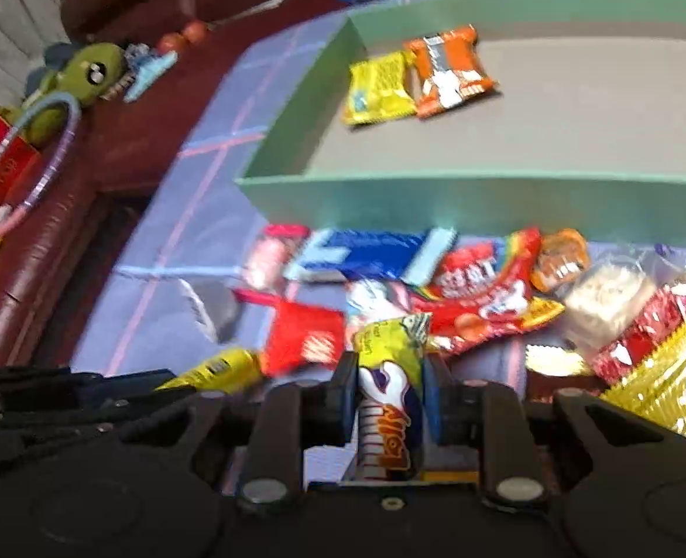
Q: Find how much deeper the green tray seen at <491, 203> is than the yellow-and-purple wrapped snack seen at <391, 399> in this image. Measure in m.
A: approximately 0.102 m
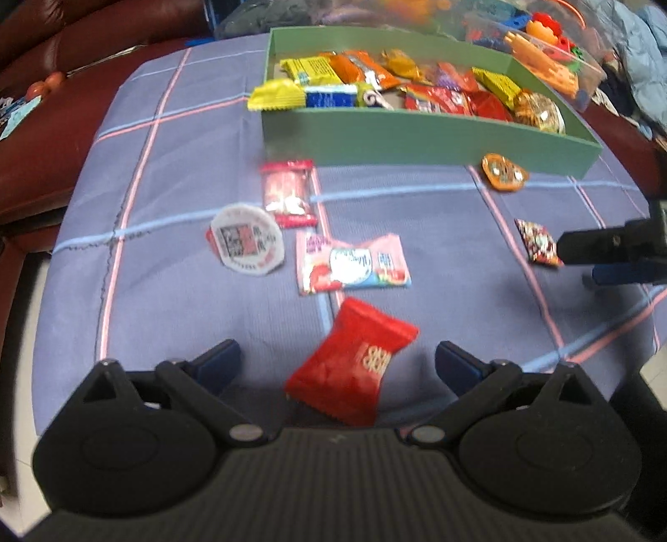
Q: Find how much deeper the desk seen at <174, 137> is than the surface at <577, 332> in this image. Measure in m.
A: approximately 0.081 m
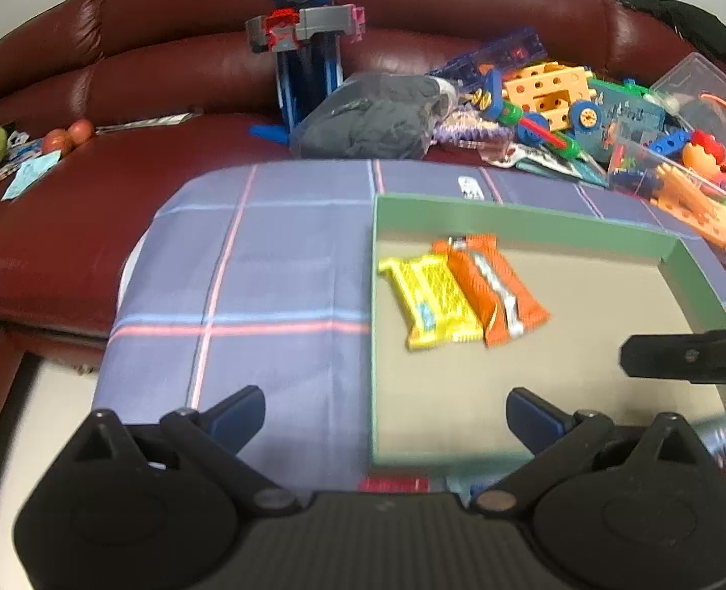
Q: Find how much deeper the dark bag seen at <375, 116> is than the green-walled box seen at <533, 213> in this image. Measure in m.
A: approximately 0.147 m
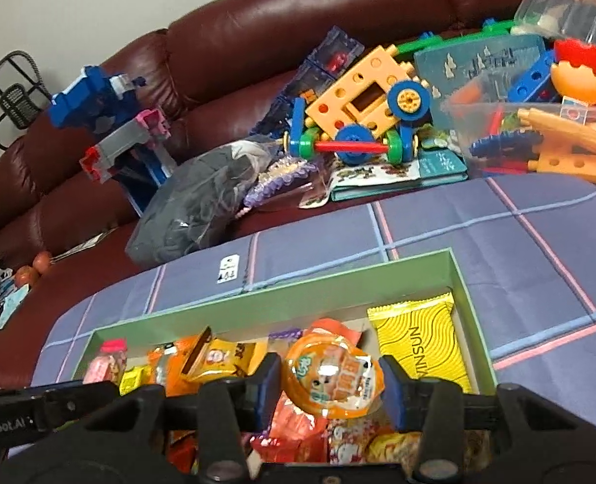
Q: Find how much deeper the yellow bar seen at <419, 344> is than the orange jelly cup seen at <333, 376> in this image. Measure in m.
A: approximately 0.112 m
